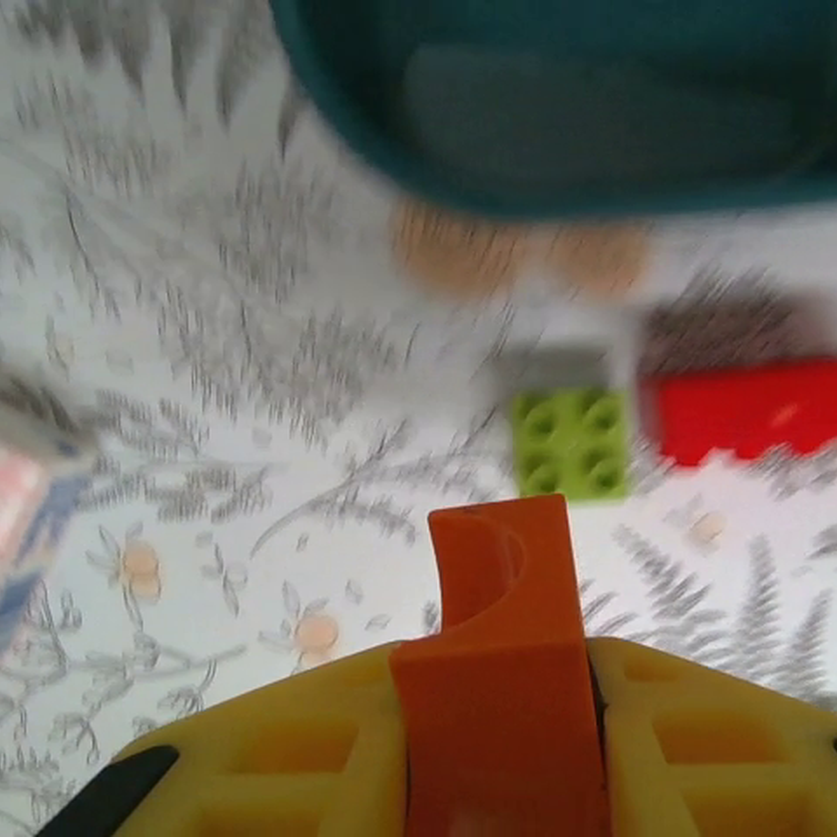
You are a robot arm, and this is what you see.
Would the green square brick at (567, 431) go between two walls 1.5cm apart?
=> no
